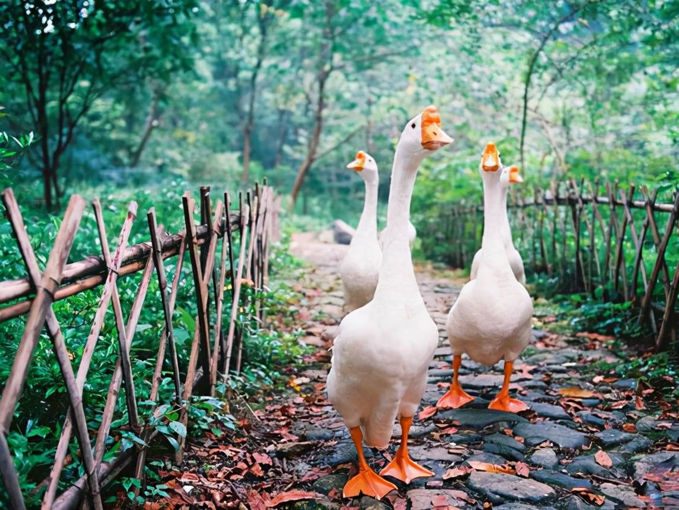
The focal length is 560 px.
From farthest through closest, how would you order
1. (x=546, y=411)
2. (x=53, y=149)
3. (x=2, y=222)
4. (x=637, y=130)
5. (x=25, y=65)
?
(x=53, y=149)
(x=637, y=130)
(x=25, y=65)
(x=546, y=411)
(x=2, y=222)

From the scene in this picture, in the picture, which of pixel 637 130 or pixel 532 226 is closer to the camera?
pixel 532 226

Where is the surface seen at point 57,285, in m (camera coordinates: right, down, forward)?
(-0.91, 0.10, 1.82)

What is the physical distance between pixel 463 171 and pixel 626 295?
20.9 ft

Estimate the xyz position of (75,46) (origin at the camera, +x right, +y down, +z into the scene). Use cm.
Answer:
(-390, -308, 837)

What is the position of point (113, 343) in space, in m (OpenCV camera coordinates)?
(-1.12, 0.44, 2.82)

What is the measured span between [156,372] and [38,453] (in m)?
0.60

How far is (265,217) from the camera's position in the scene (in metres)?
6.36

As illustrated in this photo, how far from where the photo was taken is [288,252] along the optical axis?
10.4 m

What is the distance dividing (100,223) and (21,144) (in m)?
1.22

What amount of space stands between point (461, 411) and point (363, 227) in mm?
1952

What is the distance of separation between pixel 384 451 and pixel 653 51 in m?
8.75

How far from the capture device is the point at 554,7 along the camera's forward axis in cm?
831

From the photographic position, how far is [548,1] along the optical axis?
834 cm

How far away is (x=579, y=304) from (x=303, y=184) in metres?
18.2

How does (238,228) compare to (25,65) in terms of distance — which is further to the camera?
(25,65)

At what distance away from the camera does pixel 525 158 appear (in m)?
11.4

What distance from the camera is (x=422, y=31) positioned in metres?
13.7

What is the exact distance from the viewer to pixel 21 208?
19.1 feet

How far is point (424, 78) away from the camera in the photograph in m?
13.5

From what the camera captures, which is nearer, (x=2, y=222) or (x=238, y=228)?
(x=2, y=222)

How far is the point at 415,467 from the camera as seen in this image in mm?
2985

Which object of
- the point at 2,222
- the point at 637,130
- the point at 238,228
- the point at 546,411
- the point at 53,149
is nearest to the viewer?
the point at 2,222
